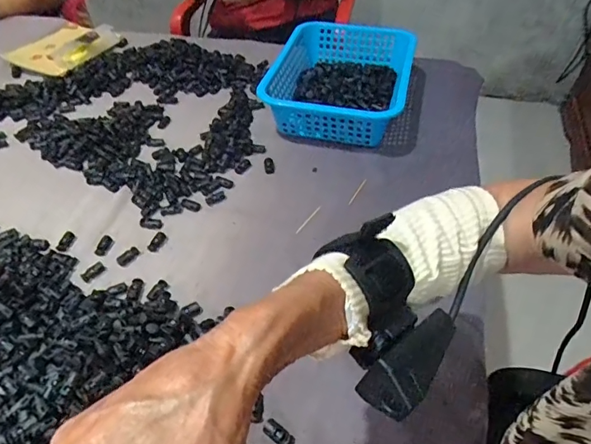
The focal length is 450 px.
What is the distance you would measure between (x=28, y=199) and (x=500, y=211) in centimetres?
62.3

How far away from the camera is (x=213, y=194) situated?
629 millimetres

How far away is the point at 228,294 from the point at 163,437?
353 mm

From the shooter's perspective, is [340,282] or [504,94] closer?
[340,282]

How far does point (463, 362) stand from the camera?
44.8cm

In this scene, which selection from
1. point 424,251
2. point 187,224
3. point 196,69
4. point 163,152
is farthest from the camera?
point 196,69

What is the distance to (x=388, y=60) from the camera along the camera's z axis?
0.845 metres

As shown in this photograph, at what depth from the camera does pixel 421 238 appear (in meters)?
0.273

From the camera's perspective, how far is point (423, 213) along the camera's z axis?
0.923ft

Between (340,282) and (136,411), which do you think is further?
(340,282)

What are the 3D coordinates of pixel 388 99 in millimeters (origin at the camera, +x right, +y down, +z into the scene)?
(155, -205, 744)

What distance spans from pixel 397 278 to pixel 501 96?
5.829ft

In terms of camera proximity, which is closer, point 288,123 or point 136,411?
point 136,411

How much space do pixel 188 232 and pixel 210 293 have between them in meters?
0.106

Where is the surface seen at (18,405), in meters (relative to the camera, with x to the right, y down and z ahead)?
(-0.243, 0.160, 0.391)

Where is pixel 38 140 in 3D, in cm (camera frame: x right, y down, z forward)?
(-42.0, -13.4, 72.8)

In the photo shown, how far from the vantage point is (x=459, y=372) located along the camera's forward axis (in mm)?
440

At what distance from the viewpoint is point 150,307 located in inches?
18.78

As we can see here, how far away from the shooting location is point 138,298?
49.9cm

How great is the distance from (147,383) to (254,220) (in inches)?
16.90

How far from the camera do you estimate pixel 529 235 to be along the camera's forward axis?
0.268 meters

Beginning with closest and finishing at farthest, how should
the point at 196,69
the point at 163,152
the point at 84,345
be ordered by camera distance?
1. the point at 84,345
2. the point at 163,152
3. the point at 196,69

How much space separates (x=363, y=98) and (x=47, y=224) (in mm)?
511
